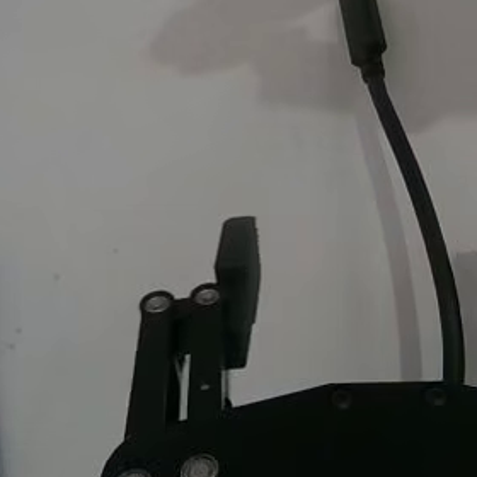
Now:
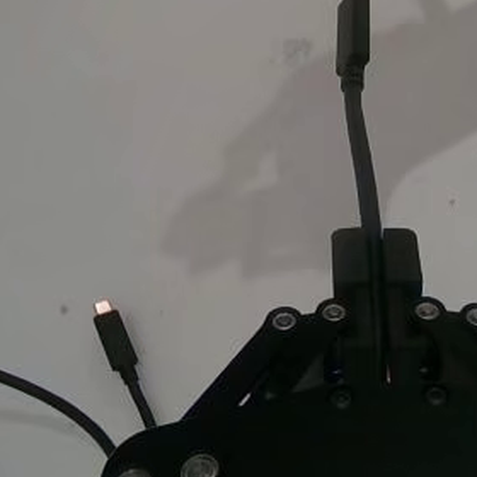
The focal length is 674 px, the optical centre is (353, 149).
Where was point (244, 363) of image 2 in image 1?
on the gripper
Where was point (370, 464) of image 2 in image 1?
on the gripper
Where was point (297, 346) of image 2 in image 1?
on the gripper
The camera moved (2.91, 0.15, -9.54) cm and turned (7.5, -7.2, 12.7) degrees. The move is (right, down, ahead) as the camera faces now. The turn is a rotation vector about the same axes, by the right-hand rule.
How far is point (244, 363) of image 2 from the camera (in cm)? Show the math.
Same point in image 1: it moves with the camera, so can't triangulate
Depth ≈ 13.2 cm
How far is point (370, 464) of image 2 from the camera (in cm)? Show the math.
Same point in image 1: it moves with the camera, so can't triangulate
Depth ≈ 9.6 cm
